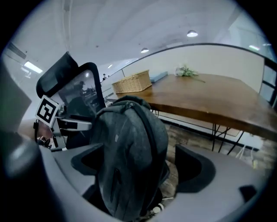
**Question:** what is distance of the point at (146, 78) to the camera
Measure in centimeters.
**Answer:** Close to 35.4 cm.

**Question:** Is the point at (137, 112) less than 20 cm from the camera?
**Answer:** yes

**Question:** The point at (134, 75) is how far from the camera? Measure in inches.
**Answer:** 12.1 in.

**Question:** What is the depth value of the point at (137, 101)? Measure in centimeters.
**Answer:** The camera is 15.5 cm from the point at (137, 101).

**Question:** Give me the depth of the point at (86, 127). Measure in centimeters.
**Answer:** Roughly 15.4 cm from the viewpoint.

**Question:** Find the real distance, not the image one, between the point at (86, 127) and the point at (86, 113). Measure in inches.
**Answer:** I'd say 8.9 in.

